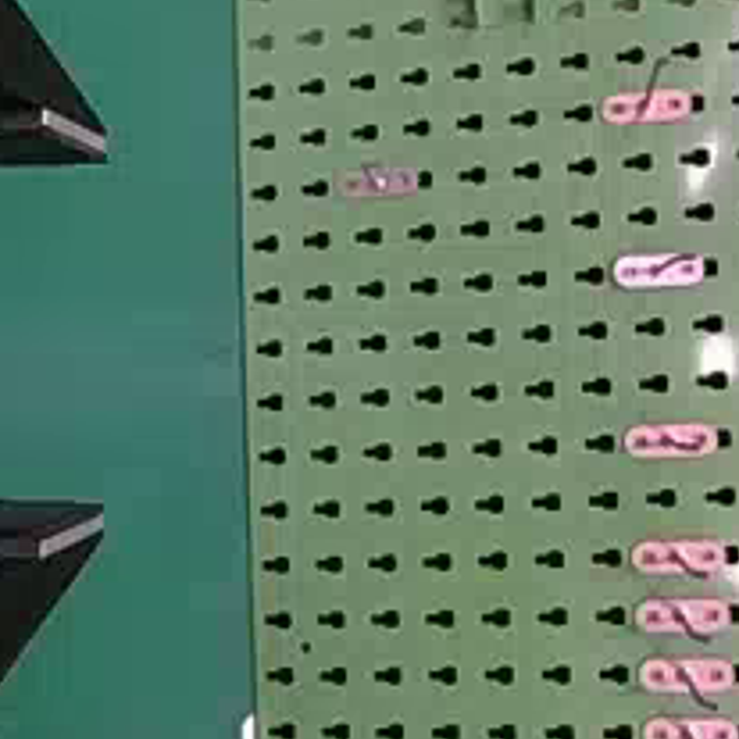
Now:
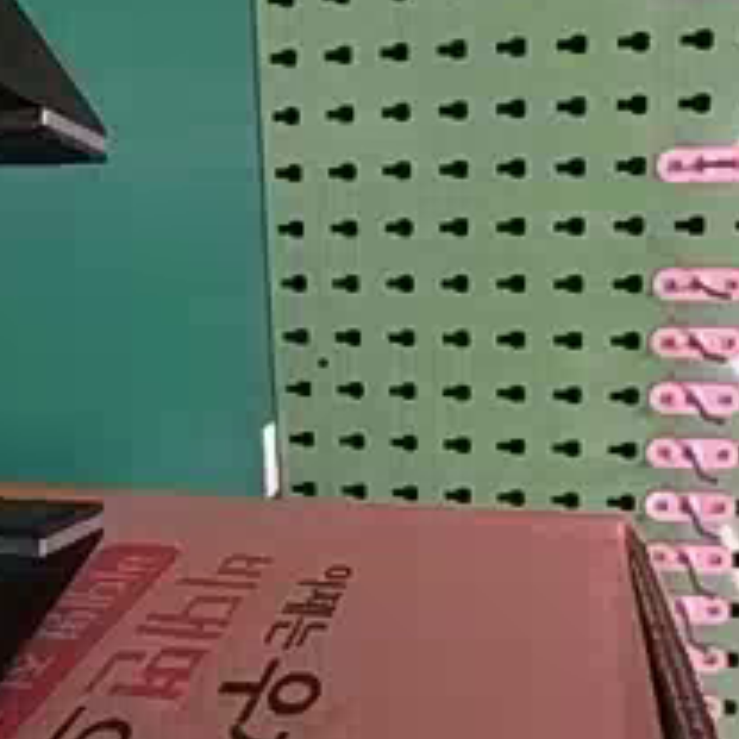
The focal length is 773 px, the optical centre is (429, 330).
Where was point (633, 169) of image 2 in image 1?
[603, 447]
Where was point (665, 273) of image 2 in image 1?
[643, 546]
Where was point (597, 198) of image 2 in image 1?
[571, 474]
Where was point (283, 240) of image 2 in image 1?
[266, 523]
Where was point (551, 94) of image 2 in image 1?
[521, 379]
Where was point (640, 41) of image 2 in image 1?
[599, 329]
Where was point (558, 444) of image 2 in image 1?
[551, 729]
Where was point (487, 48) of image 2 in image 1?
[458, 339]
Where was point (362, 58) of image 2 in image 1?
[342, 349]
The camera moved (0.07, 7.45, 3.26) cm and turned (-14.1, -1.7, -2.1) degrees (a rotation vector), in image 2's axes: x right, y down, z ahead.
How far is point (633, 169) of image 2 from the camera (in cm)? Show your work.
Match in image 1: (603, 447)
Lens distortion: small
Corrected for the turn = (603, 447) rotated by (14.1, 1.7, 2.1) degrees = (625, 263)
Shift in y = 263 − 169 = 94 px
Pixels from centre = 263 − 330 = -67 px
Depth = (focal length × move down − pixels from centre × move ahead) / shift = (773 × 7.45 − (-67) × 3.26) / 94 = (5758.85 − (-218.42)) / 94 = 5977.27 / 94 = 63.6 cm
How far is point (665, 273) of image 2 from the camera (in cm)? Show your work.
Match in image 1: (643, 546)
Lens distortion: small
Corrected for the turn = (643, 546) rotated by (14.1, 1.7, 2.1) degrees = (655, 359)
Shift in y = 359 − 273 = 86 px
Pixels from centre = 359 − 330 = 29 px
Depth = (focal length × move down − pixels from centre × move ahead) / shift = (773 × 7.45 − 29 × 3.26) / 86 = (5758.85 − 94.54) / 86 = 5664.31 / 86 = 65.9 cm
